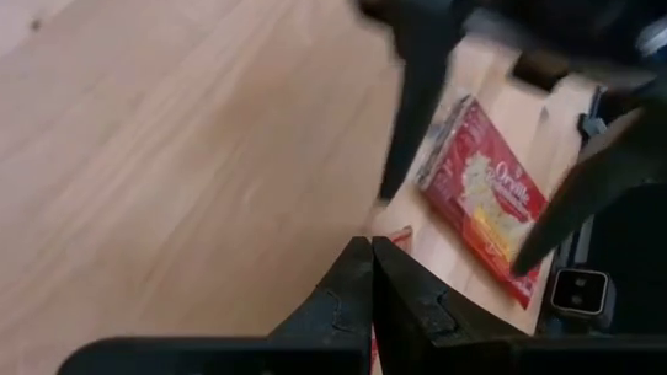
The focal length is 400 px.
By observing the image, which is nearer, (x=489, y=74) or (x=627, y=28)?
(x=627, y=28)

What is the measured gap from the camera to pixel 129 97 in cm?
18.0

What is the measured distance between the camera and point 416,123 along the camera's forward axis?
154 mm

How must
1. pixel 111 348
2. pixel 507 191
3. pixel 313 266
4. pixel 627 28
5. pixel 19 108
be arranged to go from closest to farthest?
1. pixel 111 348
2. pixel 627 28
3. pixel 19 108
4. pixel 313 266
5. pixel 507 191

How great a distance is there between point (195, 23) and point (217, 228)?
0.341 ft

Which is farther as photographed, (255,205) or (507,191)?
(507,191)

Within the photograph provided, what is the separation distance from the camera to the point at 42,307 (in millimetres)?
153

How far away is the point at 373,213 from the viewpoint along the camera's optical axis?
0.26 meters

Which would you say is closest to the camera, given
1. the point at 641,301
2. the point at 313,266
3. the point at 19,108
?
the point at 19,108

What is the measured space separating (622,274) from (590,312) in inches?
82.21

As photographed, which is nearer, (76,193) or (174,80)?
(76,193)

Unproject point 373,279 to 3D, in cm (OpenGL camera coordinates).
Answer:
(0.8, -1.9, -8.2)

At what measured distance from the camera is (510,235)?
331 mm

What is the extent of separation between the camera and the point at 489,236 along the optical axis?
0.31 metres

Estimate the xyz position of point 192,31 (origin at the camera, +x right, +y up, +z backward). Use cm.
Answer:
(-7.1, 7.9, -20.1)

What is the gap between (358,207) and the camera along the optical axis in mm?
254

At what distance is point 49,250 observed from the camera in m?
0.16

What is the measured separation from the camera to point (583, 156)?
14.8cm

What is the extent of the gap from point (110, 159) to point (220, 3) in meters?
0.10

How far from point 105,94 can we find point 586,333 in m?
0.40

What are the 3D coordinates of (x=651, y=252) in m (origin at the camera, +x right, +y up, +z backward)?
(1.617, -0.332, -1.990)

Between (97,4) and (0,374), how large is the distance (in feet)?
0.50
